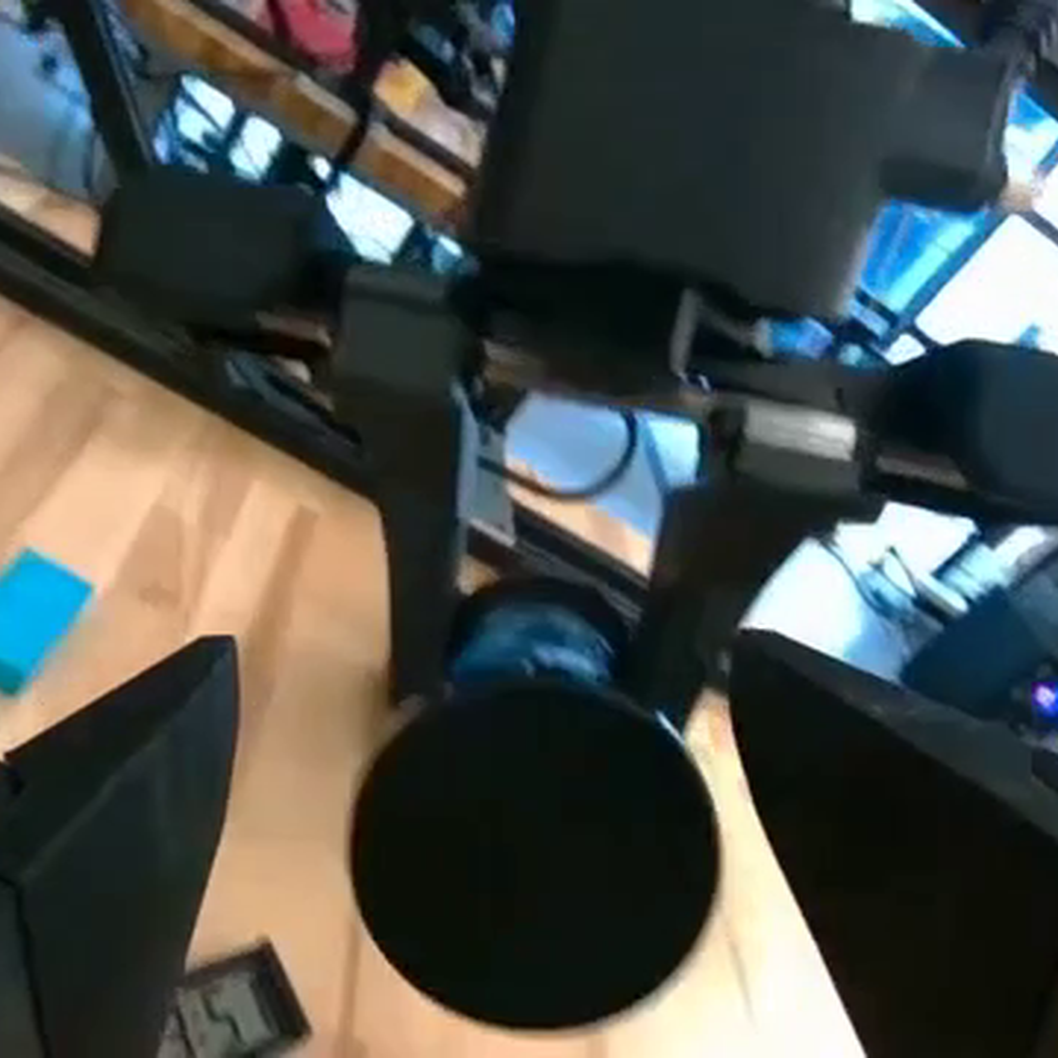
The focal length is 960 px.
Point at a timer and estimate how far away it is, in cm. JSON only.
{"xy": [542, 853], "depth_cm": 11.6}
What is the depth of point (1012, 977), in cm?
6.5
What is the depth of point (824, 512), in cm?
16.3
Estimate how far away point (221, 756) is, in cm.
9.9
